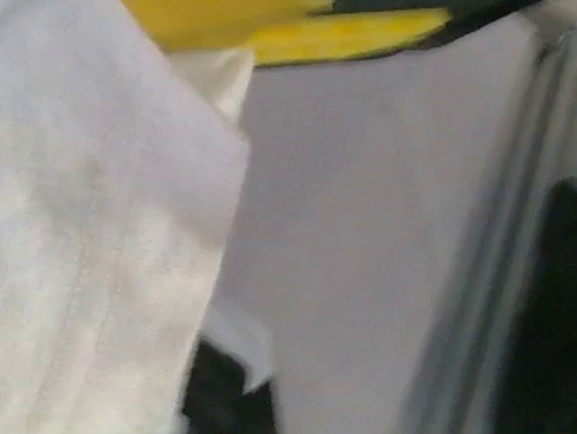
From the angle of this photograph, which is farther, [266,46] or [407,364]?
[407,364]

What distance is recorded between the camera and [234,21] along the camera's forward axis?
0.103m

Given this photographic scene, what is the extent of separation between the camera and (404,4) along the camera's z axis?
4.07 inches

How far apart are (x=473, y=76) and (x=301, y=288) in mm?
242

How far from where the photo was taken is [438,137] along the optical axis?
42.8 centimetres

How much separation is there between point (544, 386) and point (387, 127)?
0.173 m

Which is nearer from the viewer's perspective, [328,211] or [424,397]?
[424,397]

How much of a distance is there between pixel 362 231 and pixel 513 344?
0.103m

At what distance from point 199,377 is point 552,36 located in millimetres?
483

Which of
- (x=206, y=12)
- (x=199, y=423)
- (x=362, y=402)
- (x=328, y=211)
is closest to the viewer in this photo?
(x=206, y=12)

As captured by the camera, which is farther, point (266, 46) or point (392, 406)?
point (392, 406)

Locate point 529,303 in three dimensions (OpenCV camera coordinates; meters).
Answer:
(0.137, 0.050, 0.382)

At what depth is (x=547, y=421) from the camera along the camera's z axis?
13.41 inches

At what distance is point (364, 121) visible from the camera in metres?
0.405

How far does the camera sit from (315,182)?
14.25 inches

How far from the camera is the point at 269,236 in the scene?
0.331m

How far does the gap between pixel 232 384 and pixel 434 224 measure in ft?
0.590

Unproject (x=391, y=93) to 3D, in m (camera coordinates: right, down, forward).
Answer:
(0.065, -0.079, 0.429)

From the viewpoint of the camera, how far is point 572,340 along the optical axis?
0.354 m

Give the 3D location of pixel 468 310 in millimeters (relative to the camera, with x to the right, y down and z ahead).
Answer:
(98, 51, 364)

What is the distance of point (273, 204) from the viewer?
13.45 inches

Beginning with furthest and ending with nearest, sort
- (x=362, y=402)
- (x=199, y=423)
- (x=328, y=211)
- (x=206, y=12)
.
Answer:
(x=328, y=211), (x=362, y=402), (x=199, y=423), (x=206, y=12)

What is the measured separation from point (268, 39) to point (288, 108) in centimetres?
27.5
